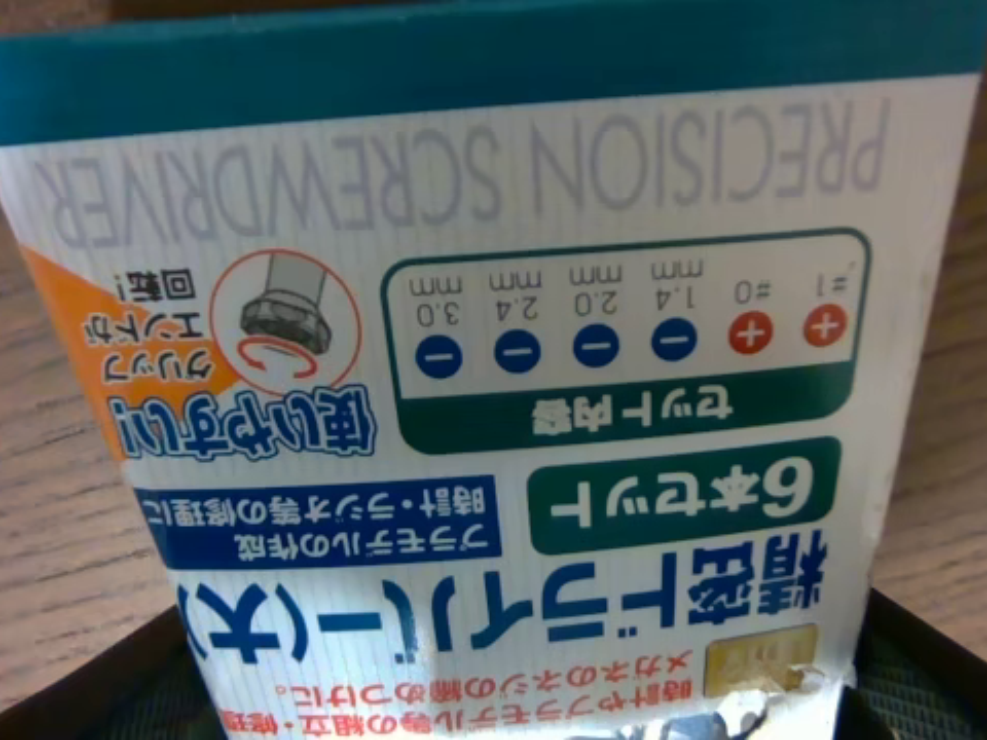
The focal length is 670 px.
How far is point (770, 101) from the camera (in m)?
0.05
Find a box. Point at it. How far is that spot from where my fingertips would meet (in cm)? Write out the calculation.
Where the fingertips would meet: at (521, 612), depth ~ 9.5 cm
Box: at (488, 371), depth ~ 5.5 cm
Ahead = object depth - fingertip depth = 5.5 - 9.5 = -4.0 cm
Right of the fingertips ~ -0.3 cm
Down from the fingertips ~ -3.5 cm
Total distance = sqrt(ahead**2 + right**2 + down**2) = sqrt((-4.0)**2 + (-0.3)**2 + (-3.5)**2) = 5.3 cm
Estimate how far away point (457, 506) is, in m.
0.06
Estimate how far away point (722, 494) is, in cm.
6.0
